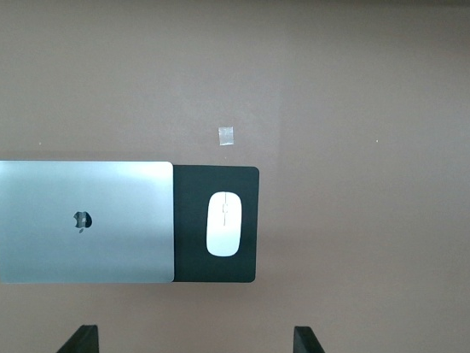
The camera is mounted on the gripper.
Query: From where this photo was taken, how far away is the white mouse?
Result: The white mouse sits about 23.0 in away.
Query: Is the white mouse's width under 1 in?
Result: no
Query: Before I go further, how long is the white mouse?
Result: Probably 4.5 in.
